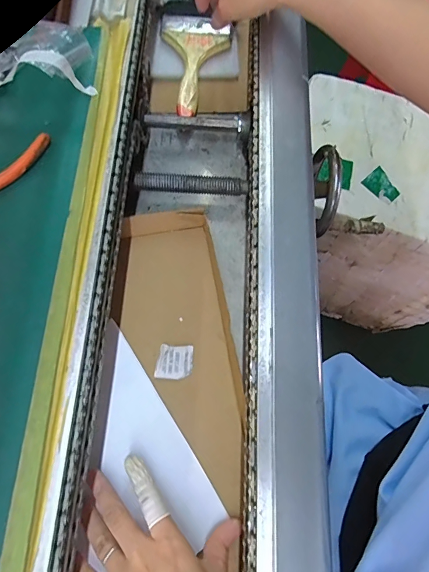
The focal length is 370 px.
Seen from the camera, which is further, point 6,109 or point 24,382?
point 6,109

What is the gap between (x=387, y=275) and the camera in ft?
2.48

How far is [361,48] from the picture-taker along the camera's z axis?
0.33 meters

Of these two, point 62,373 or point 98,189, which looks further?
point 98,189

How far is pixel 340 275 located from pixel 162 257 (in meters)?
0.53

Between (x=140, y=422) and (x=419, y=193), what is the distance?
22.70 inches

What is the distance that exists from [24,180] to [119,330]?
16.5 cm

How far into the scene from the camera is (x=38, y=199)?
32.3 cm

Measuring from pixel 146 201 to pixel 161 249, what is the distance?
2.62 inches

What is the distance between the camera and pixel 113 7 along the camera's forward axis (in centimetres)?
38.8

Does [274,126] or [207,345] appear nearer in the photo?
[274,126]

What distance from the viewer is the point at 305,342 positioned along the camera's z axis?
0.28 metres

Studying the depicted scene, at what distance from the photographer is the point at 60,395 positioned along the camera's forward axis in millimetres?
264

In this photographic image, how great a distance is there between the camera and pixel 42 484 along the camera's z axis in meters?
0.24

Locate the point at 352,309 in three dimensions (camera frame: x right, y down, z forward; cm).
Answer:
(36.4, 6.2, 98.9)

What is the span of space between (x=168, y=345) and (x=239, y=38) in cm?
44.4

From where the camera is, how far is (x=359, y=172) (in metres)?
0.64

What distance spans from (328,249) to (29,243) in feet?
1.87

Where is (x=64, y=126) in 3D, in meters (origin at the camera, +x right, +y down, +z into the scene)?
(-0.135, -0.144, 0.338)

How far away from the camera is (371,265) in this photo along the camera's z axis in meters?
0.74

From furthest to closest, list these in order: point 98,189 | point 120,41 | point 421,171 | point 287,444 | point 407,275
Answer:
1. point 407,275
2. point 421,171
3. point 120,41
4. point 98,189
5. point 287,444

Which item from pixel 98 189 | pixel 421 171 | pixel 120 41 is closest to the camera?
pixel 98 189

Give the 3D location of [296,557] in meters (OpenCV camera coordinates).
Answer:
(0.052, 0.169, 0.234)
